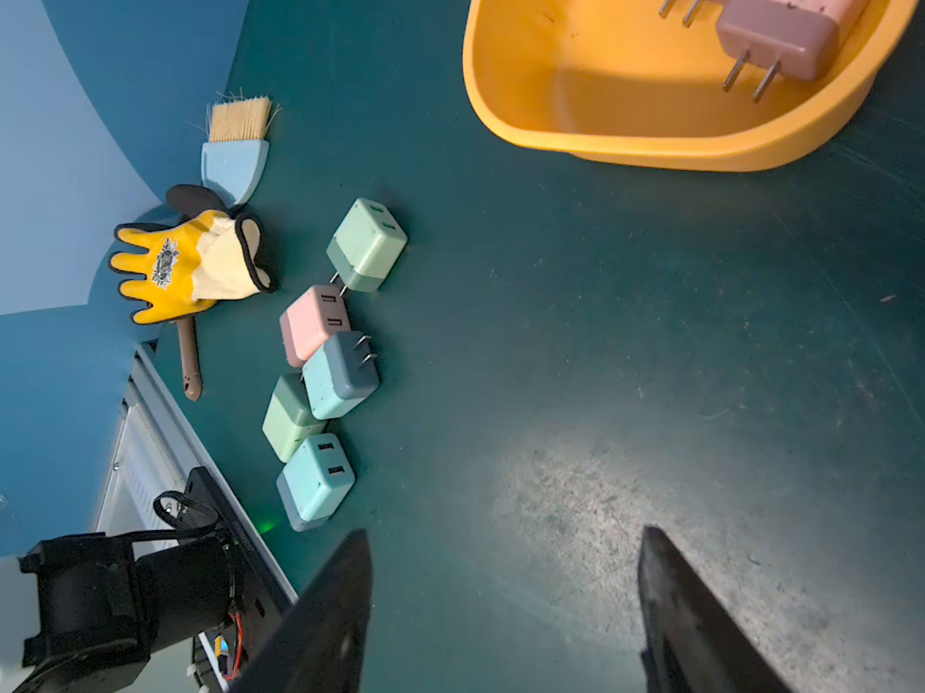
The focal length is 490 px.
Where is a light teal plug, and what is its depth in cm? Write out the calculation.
Position in the image: (364, 248)
Edge pixels: (343, 283), (388, 209)
Size in pixels = √((388 − 343)² + (283 − 209)²) = 87 px
Real size ≈ 5.4 cm
Depth = focal length × real size / size in pixels = 490 × 5.4 / 87 = 30.4 cm
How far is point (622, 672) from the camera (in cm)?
21.9
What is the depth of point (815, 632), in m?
0.180
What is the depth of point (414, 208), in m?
0.330
